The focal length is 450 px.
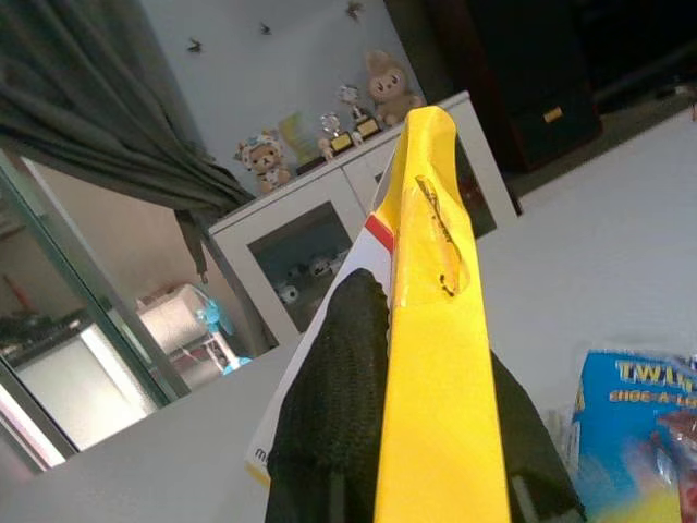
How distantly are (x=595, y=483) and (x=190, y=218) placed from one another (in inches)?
50.82

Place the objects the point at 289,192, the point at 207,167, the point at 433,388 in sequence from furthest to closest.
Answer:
the point at 207,167 > the point at 289,192 > the point at 433,388

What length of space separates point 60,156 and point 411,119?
131.4 centimetres

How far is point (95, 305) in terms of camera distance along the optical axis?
1370mm

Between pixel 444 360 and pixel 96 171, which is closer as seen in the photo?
pixel 444 360

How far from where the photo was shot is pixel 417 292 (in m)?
0.073

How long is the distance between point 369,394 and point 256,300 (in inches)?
40.55

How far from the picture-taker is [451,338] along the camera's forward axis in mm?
66

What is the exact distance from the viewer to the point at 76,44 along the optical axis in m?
1.116

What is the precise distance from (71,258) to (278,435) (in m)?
1.523

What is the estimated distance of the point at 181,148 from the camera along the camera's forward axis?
120.5 centimetres

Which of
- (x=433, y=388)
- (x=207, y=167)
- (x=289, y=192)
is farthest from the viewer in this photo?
(x=207, y=167)

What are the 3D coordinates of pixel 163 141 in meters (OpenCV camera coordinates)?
(-0.508, -0.326, 1.188)

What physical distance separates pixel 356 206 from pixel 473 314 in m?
0.999

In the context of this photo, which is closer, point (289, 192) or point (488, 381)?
point (488, 381)

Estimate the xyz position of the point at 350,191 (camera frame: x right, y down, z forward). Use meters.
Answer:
(-0.007, -0.168, 1.050)

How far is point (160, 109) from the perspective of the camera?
46.18 inches

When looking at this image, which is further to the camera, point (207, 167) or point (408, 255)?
point (207, 167)

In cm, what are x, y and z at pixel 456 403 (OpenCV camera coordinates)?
(1.4, 1.9, 6.0)

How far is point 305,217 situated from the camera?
105.3 cm

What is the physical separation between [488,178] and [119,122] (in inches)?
38.04

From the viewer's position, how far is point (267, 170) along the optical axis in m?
1.231

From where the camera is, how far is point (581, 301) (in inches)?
15.13
